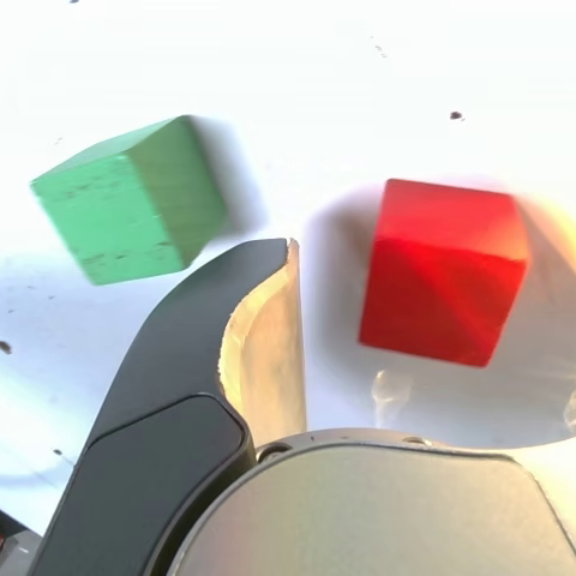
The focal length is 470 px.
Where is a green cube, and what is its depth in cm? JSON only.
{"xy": [135, 204], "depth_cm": 13.7}
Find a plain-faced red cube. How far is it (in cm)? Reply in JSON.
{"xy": [449, 258], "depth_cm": 11.9}
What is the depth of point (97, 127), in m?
0.17
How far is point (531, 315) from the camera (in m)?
0.17
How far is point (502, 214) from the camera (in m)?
0.14
